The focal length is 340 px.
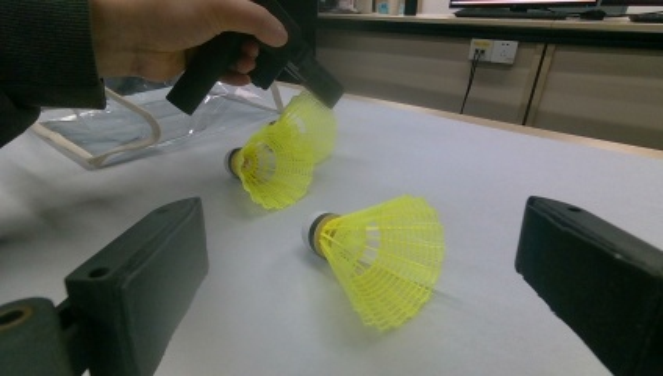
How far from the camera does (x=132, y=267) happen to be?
0.190 ft

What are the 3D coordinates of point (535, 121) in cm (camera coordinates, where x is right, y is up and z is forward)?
(83.3, 27.3, 136.7)

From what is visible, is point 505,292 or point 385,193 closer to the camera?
point 505,292

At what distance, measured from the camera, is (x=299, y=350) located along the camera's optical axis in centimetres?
15.6

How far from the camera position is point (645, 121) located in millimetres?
1160

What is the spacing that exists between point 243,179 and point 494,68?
4.699ft

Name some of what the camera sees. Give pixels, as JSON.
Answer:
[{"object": "yellow mesh-skirted plastic shuttlecock", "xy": [285, 162]}]

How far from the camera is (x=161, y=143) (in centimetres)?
37.4

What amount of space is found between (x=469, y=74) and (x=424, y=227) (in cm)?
147.0

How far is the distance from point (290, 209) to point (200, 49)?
139 millimetres

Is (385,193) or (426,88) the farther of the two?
(426,88)

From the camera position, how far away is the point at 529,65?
1303 millimetres

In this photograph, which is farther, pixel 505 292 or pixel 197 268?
pixel 505 292

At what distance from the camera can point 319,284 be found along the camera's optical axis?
19.2cm

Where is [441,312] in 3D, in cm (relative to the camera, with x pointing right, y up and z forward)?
(5.8, -6.4, 17.5)

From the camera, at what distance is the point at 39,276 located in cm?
19.7

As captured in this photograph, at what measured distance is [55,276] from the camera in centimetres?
19.7

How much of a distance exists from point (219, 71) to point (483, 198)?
0.768 feet
